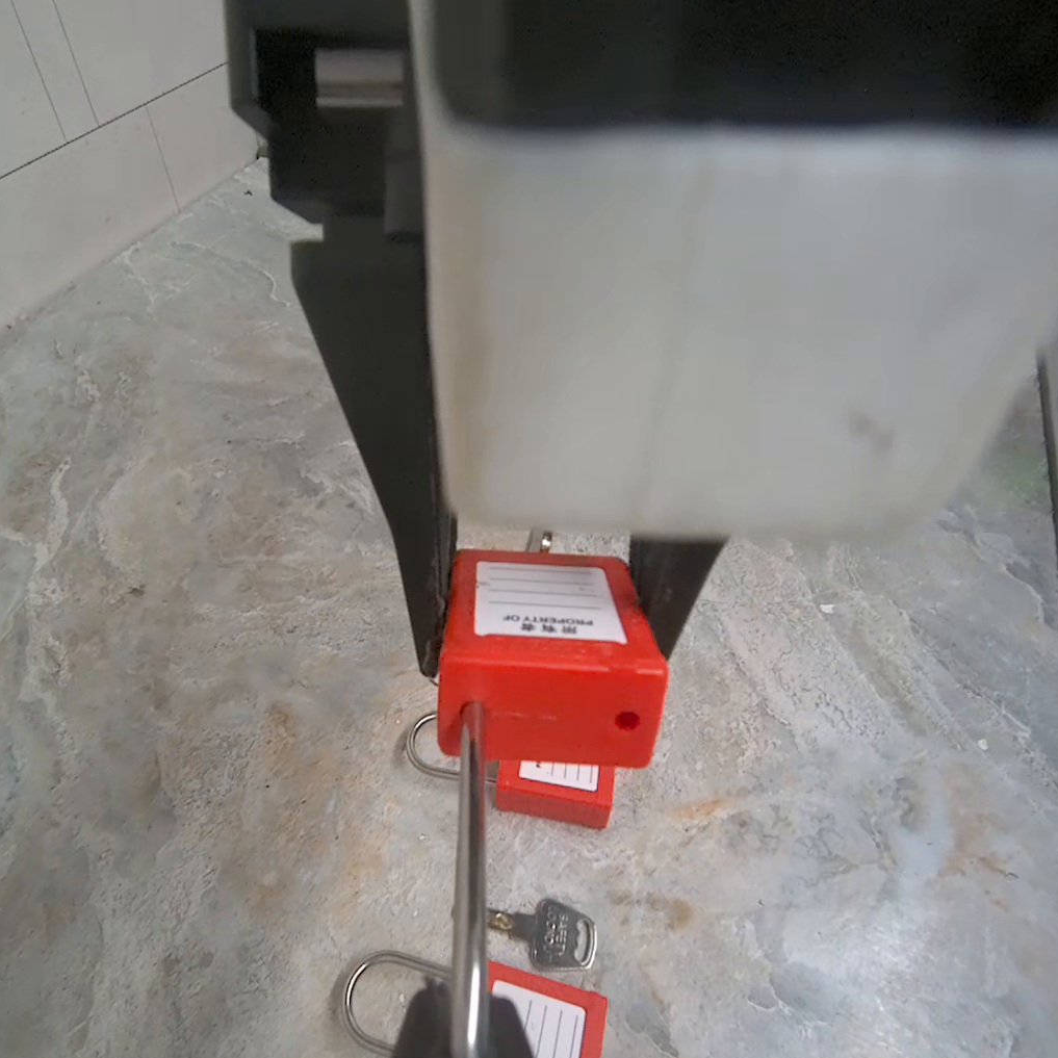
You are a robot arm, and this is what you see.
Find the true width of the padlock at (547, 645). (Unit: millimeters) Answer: About 36 mm.
